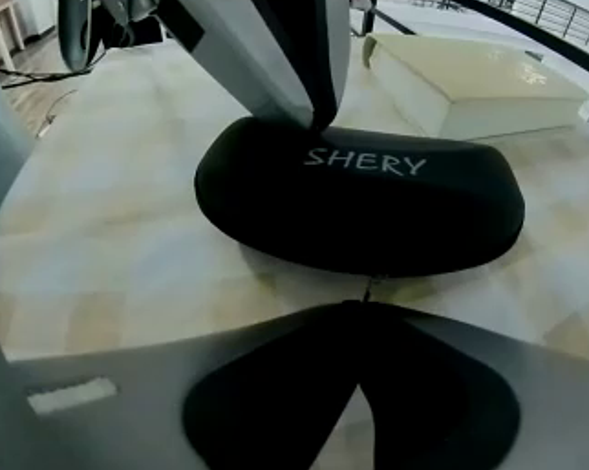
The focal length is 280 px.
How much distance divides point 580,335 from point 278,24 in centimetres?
20.3

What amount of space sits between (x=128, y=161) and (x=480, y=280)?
230 mm

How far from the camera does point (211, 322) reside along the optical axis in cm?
12.5

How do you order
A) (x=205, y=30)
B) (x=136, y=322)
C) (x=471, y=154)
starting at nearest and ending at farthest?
1. (x=205, y=30)
2. (x=471, y=154)
3. (x=136, y=322)

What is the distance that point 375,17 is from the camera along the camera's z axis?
0.947m

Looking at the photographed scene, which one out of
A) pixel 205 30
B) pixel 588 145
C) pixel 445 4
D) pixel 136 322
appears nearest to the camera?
pixel 205 30

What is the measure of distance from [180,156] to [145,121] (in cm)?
6.3

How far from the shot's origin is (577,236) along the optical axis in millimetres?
127

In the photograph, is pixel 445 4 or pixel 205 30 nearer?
pixel 205 30

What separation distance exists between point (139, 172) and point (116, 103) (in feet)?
0.379

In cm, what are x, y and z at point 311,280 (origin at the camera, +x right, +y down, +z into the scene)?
(0.8, 2.2, 13.4)

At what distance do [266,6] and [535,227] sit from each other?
0.193 meters

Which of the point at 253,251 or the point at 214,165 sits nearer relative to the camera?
the point at 214,165

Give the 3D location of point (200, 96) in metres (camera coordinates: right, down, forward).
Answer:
(-0.090, -0.119, 0.231)

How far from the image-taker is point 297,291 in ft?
0.429

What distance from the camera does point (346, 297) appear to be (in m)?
0.128

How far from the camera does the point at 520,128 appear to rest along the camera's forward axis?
181 millimetres

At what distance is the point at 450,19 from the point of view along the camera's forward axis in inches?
117.22

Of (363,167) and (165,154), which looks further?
(165,154)

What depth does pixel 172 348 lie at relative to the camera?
0.393 ft

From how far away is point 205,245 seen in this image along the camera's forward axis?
0.481 ft

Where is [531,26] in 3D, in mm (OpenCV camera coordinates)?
(467, -411, 319)

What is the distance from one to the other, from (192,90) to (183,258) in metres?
0.176
